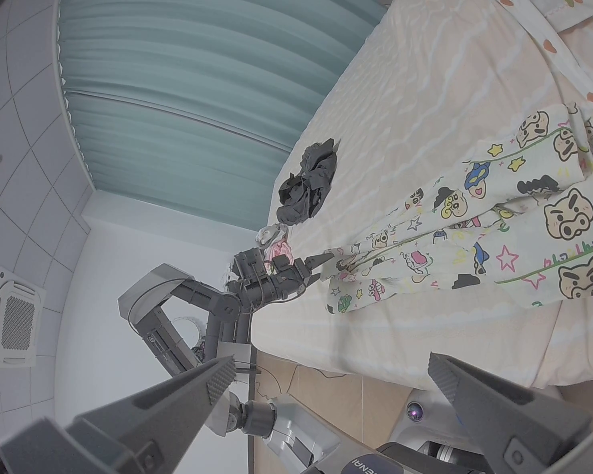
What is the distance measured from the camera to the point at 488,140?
211 millimetres

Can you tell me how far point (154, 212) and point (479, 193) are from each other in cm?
340.5

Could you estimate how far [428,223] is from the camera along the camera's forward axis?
0.273 meters

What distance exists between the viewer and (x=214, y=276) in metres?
2.803

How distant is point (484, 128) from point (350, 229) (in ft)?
1.230

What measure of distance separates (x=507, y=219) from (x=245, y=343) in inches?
116.66

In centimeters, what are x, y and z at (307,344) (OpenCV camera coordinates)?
(2.9, 33.0, 58.5)

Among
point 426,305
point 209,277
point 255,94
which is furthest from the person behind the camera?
point 209,277

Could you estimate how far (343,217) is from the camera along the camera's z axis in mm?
576

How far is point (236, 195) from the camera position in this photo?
8.247 feet

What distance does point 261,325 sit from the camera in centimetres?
113.4

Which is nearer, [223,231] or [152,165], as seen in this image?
[152,165]

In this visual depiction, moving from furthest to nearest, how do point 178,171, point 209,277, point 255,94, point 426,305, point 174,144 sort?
point 209,277, point 178,171, point 174,144, point 255,94, point 426,305

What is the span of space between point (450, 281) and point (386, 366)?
7.68 inches

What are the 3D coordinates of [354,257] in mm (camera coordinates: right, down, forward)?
(127, 45, 439)

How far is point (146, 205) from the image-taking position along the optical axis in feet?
8.858

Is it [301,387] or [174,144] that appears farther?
[174,144]

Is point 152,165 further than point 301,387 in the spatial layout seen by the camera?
Yes

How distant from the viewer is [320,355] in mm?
515

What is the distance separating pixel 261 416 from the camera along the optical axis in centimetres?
36.7

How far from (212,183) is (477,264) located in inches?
100.69

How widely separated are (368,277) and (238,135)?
1863 millimetres

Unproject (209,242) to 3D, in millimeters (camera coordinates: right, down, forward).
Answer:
(-1244, 59, 2902)
